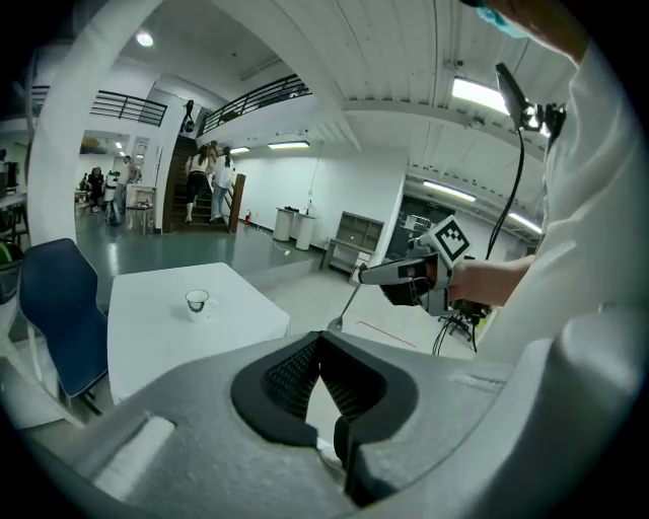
[request] Camera distance of the point at column 253, row 288? [m] Reply in plain English.
[reply] 0.76 meters.
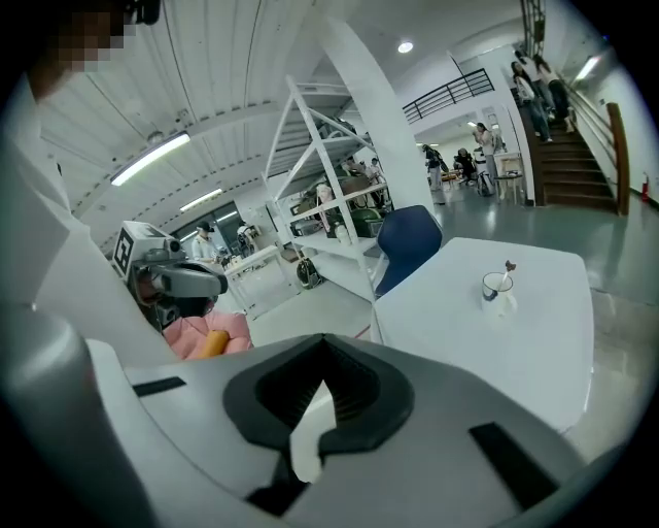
[request] Camera distance of the point at column 257, row 136? [m] Reply in plain English.
[reply] 2.58 meters.
